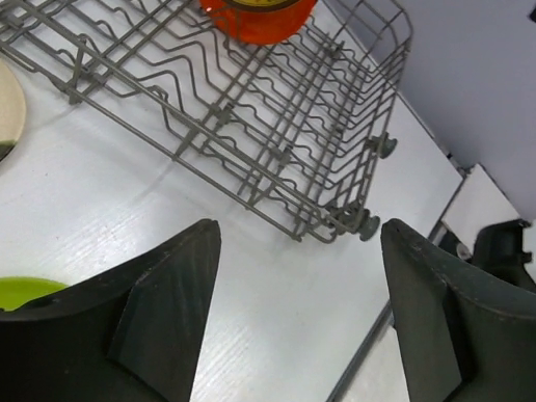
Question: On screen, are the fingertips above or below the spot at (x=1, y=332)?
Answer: above

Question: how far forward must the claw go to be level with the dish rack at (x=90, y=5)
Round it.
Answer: 32 centimetres

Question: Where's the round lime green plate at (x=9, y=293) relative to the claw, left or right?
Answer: left

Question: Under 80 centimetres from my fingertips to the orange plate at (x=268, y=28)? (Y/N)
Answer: Y

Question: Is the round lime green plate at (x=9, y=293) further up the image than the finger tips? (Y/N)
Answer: N

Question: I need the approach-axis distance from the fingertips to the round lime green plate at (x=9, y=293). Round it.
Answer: 3 centimetres

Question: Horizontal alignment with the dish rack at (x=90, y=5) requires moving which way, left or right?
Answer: left

